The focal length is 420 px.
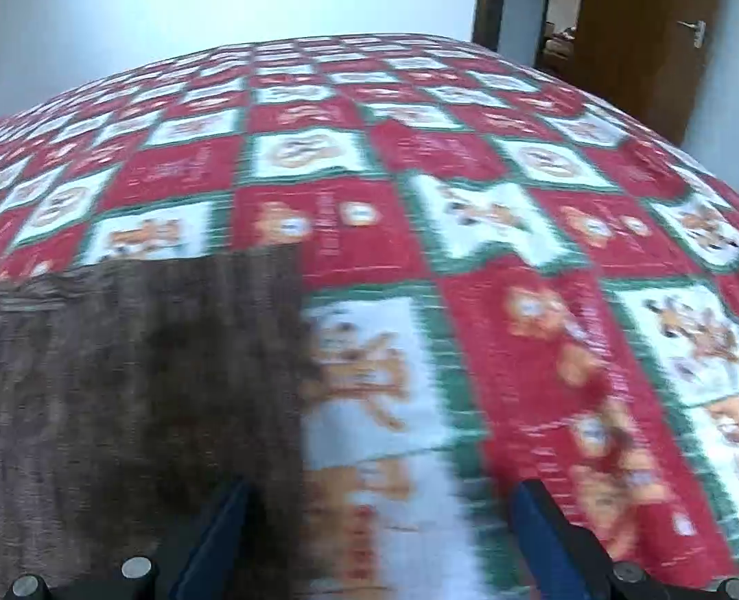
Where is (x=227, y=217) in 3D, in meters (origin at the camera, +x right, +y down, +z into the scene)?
(-0.076, -0.047, 0.218)

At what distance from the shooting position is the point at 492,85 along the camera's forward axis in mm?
489

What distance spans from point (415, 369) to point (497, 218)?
11.8 cm

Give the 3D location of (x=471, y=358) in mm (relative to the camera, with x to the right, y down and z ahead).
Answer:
(37, 21, 148)

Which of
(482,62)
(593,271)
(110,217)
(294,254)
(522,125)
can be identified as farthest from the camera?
(482,62)

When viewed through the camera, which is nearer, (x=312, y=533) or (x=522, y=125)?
(x=312, y=533)

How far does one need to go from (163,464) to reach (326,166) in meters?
0.21

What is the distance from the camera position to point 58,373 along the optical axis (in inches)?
4.81

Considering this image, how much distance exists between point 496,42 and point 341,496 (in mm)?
4067

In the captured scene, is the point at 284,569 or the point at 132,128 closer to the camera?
the point at 284,569

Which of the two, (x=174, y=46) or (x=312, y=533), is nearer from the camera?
(x=312, y=533)

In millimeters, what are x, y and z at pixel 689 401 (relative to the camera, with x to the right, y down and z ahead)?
(132, 36, 133)

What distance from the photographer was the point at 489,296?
173 millimetres

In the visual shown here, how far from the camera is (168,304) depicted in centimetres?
14.8

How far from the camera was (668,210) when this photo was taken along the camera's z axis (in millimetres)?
260

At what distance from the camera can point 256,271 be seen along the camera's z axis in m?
0.17

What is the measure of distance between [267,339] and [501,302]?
0.311ft

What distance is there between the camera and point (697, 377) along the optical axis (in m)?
0.14

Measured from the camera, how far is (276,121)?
333mm

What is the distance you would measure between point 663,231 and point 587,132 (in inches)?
7.53

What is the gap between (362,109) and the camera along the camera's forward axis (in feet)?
1.18

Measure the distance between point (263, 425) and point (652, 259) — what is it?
0.23 metres

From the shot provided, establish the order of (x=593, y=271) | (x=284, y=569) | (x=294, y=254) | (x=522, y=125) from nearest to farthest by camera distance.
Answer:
1. (x=284, y=569)
2. (x=294, y=254)
3. (x=593, y=271)
4. (x=522, y=125)
